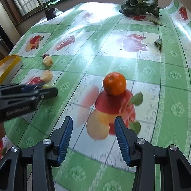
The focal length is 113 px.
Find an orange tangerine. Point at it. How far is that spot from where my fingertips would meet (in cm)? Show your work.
Where the fingertips would meet: pixel (92, 122), depth ≈ 12.9 cm
Orange tangerine: pixel (114, 84), depth ≈ 15.6 cm
Ahead = object depth - fingertip depth = 15.6 - 12.9 = 2.7 cm
Right of the fingertips ≈ 3.1 cm
Down from the fingertips ≈ -4.6 cm
Total distance = sqrt(ahead^2 + right^2 + down^2) = sqrt(2.7^2 + 3.1^2 + (-4.6)^2) = 6.2 cm
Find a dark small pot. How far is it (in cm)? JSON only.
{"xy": [50, 12], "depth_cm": 46.5}
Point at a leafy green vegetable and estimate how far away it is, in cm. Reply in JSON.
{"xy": [140, 6], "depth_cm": 31.3}
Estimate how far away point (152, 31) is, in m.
0.261
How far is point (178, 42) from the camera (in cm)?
20.7
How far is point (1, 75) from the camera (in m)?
0.276
